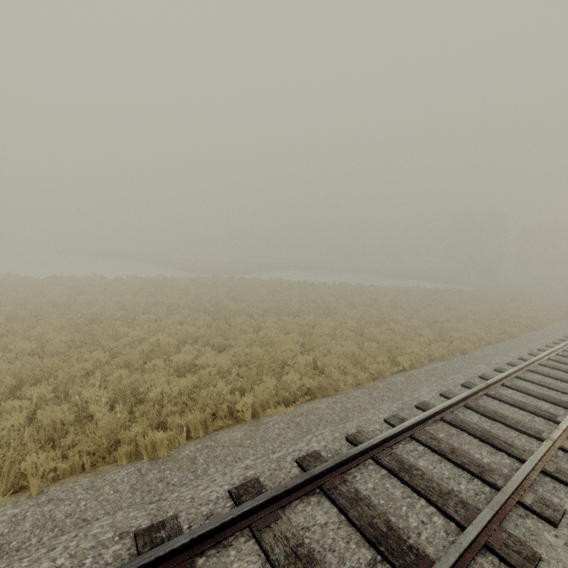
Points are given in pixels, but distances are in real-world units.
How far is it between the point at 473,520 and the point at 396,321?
45.6ft

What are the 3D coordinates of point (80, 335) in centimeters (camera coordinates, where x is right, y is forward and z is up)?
(-718, 1002, -180)

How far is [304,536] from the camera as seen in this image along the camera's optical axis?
10.4 ft

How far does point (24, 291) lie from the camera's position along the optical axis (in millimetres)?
16062

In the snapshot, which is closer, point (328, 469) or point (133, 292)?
point (328, 469)

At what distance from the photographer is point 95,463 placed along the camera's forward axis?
15.8ft

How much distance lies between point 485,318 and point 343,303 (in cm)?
876

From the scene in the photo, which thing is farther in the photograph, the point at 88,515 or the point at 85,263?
the point at 85,263

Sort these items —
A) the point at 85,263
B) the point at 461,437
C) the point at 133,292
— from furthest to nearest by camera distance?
the point at 85,263
the point at 133,292
the point at 461,437

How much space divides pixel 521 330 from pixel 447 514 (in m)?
17.5

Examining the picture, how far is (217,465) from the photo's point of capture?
430 centimetres

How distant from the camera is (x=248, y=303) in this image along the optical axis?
1759 centimetres

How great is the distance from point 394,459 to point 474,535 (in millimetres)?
1379

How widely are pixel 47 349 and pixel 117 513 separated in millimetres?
7134

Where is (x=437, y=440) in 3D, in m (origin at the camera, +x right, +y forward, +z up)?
(2.69, 4.96, -2.74)

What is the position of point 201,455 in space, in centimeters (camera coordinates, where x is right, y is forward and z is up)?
(-131, 447, -270)

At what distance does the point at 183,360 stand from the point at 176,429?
10.5ft

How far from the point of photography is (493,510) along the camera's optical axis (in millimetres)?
3424

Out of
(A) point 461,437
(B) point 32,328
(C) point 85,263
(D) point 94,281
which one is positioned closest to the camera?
(A) point 461,437

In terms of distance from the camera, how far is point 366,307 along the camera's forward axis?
20000 mm

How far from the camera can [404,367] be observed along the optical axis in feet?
31.7

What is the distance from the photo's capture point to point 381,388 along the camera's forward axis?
7.25 meters

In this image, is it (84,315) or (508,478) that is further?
(84,315)
